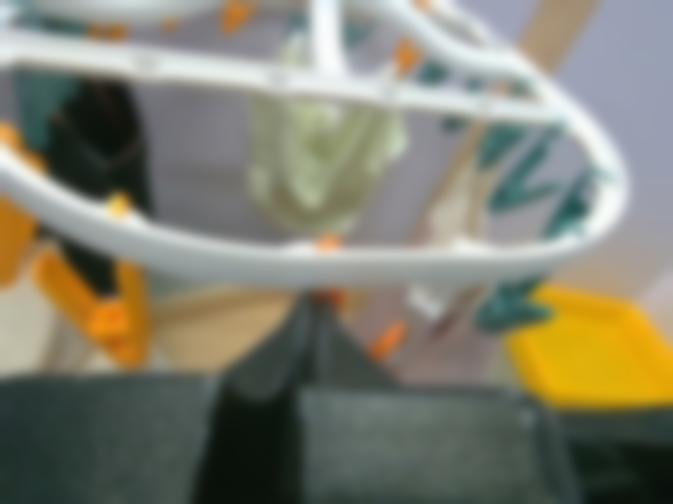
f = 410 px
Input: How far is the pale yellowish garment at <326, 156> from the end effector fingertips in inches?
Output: 15.3
